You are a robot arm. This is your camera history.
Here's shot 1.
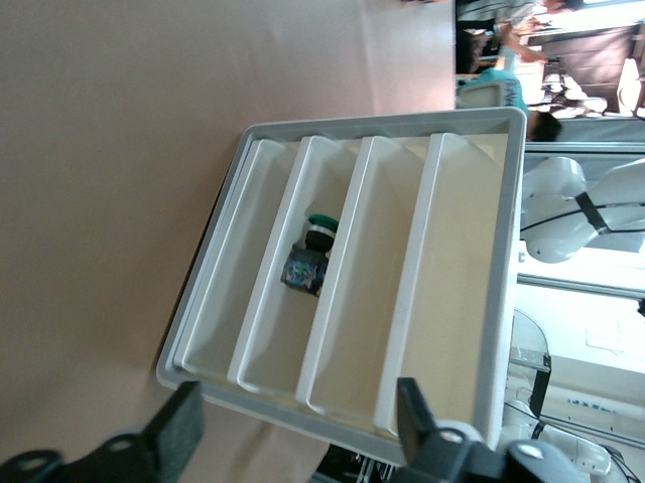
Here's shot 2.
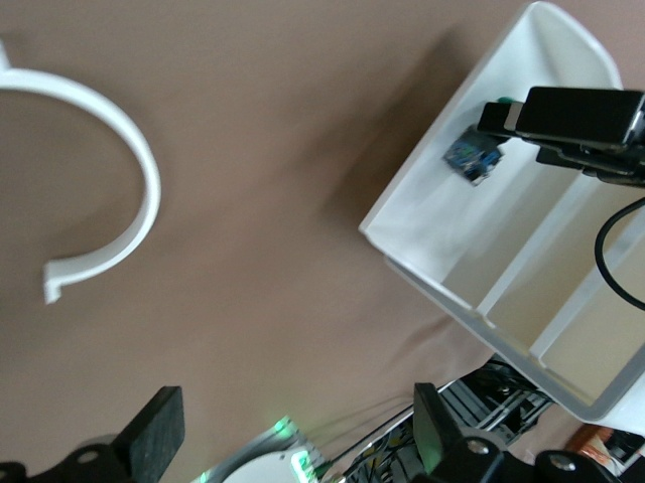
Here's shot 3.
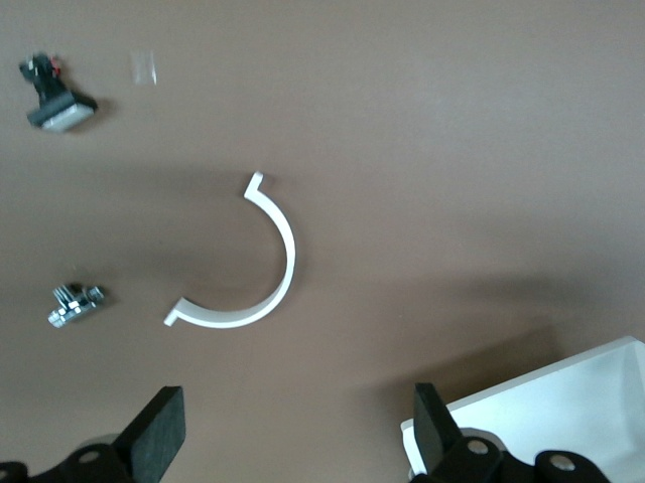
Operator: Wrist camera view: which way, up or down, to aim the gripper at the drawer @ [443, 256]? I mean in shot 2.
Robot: Up.
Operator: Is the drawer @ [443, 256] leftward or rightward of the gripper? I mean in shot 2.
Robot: Right.
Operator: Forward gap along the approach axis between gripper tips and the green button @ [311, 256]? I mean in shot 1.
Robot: 220 mm.
